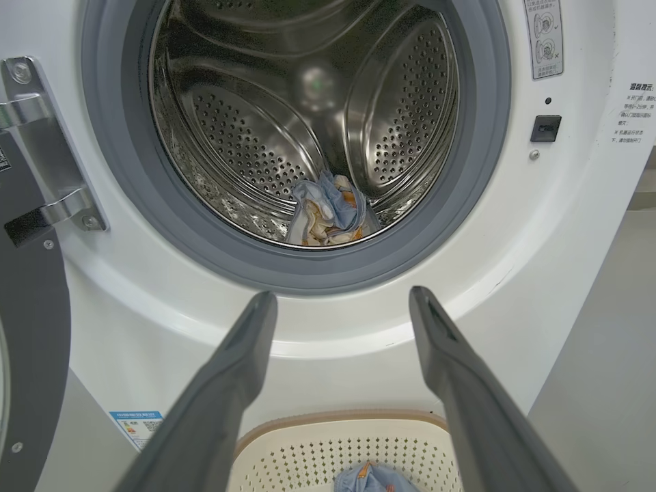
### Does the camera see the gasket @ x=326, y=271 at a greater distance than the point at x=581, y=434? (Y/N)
N

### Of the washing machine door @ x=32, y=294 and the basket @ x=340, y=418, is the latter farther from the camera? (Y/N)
Y

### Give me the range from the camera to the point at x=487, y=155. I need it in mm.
about 271 mm

